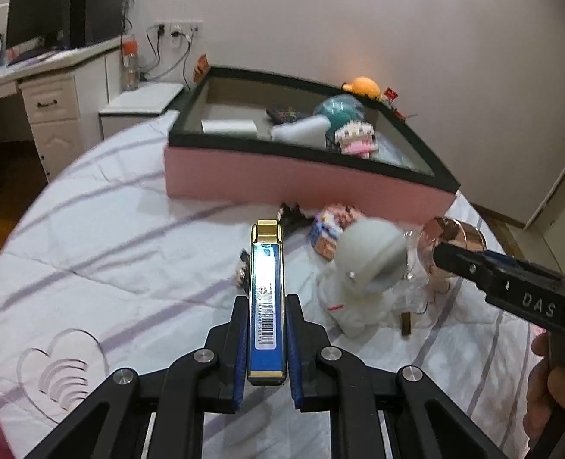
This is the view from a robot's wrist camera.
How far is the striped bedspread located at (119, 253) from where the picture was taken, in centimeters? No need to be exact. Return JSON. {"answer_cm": 15}
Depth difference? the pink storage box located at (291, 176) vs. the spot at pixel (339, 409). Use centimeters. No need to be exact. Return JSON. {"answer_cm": 15}
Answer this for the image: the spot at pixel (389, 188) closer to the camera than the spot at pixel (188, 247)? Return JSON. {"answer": false}
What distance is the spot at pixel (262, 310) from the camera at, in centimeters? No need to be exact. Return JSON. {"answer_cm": 10}
